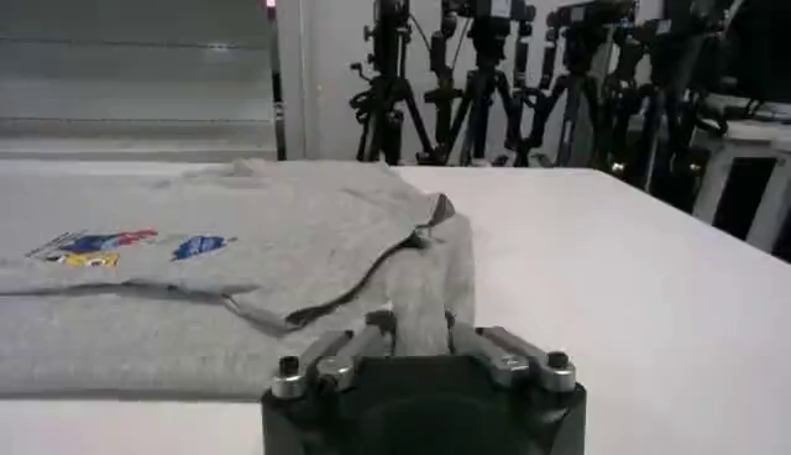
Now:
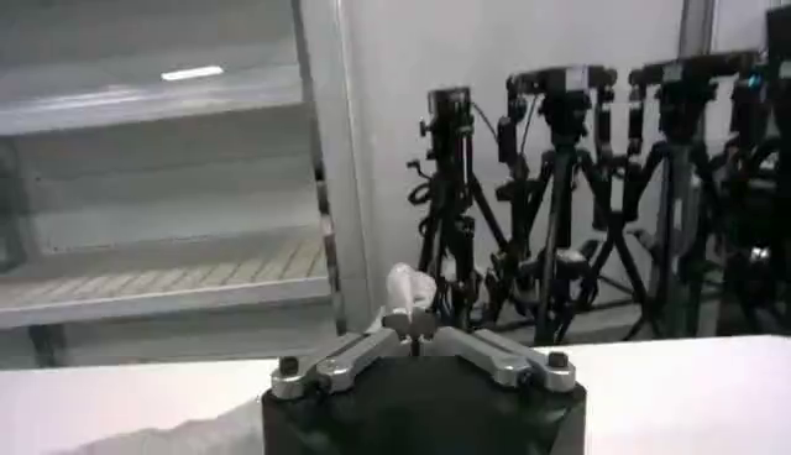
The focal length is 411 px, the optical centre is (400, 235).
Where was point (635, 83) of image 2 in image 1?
[551, 25]
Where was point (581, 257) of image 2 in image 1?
[493, 166]
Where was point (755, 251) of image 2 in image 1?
[615, 165]
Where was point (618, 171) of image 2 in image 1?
[530, 98]
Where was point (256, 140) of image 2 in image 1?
[208, 25]
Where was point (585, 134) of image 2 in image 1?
[503, 58]
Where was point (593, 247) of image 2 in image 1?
[504, 161]
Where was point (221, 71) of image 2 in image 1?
out of view
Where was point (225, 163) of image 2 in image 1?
[175, 44]
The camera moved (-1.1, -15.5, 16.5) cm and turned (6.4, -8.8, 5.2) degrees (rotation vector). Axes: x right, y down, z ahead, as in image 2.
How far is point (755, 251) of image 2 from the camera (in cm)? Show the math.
Match in image 1: (615, 165)
Lens distortion: small
With the camera's turn undone = (615, 165) rotated by (-6.4, 8.8, -5.2) degrees = (693, 183)
Parallax in y = 183 − 251 = -68 px
Pixels from centre = 183 − 235 = -52 px
Depth = (focal length × move down − pixels from centre × move ahead) ÷ parallax = (411 × (-15.5) − (-52) × 16.5) ÷ (-68) = (-6370.5 − (-858)) ÷ (-68) = -5512.5 ÷ (-68) = 81.1 cm
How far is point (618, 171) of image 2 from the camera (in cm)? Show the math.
Match in image 1: (530, 98)
Lens distortion: small
With the camera's turn undone = (530, 98) rotated by (-6.4, 8.8, -5.2) degrees = (586, 127)
Parallax in y = 127 − 171 = -44 px
Pixels from centre = 127 − 235 = -108 px
Depth = (focal length × move down − pixels from centre × move ahead) ÷ parallax = (411 × (-15.5) − (-108) × 16.5) ÷ (-44) = (-6370.5 − (-1782)) ÷ (-44) = -4588.5 ÷ (-44) = 104.3 cm
